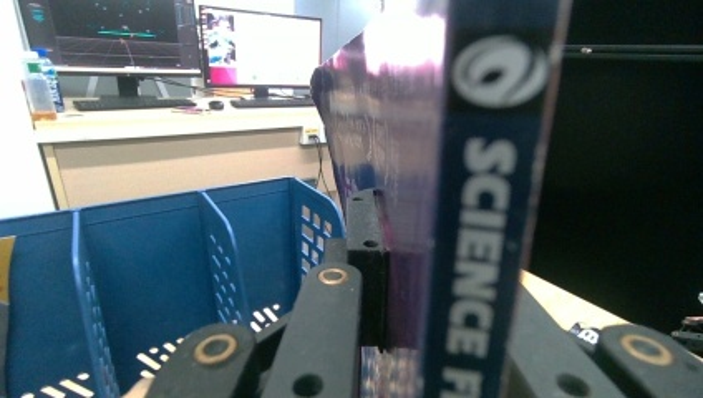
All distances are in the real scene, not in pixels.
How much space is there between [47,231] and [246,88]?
173.7 cm

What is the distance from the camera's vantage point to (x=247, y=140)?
5.013 ft

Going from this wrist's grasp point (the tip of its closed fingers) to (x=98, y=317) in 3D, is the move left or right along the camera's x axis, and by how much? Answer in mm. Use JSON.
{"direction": "left", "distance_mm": 175}

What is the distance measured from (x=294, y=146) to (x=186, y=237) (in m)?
1.403

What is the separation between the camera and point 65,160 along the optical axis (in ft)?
3.911

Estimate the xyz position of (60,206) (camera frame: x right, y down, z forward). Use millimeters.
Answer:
(-1001, 26, 1222)

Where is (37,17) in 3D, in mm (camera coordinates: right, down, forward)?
(-1182, -680, 1341)

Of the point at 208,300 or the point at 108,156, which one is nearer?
the point at 208,300

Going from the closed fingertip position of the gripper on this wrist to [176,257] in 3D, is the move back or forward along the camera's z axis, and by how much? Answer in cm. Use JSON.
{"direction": "forward", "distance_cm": 18.1}

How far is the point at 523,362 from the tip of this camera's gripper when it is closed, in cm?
6.5

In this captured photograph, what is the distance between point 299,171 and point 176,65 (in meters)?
0.738

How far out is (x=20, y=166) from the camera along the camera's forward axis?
1117 millimetres

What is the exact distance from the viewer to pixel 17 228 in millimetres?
226

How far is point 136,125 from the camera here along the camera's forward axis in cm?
125.8

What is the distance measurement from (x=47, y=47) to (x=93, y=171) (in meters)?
0.583

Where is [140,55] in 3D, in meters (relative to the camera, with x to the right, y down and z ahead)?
(-0.925, -0.624, 1.552)

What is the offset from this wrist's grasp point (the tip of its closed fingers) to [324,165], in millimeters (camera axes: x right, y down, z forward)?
(-150, -174, 1665)

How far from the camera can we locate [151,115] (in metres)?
1.366

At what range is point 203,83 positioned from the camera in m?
1.750

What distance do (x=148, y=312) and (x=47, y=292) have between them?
0.230ft

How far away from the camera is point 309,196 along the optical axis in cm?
31.3

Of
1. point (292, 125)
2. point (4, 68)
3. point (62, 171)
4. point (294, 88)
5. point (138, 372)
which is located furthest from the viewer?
point (294, 88)

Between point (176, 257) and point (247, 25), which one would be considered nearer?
point (176, 257)

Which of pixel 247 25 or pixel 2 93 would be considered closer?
pixel 2 93

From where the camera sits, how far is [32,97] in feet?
3.642

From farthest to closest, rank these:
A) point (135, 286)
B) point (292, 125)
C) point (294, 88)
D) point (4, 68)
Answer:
point (294, 88) > point (292, 125) > point (4, 68) > point (135, 286)

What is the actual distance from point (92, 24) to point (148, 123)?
55.7 cm
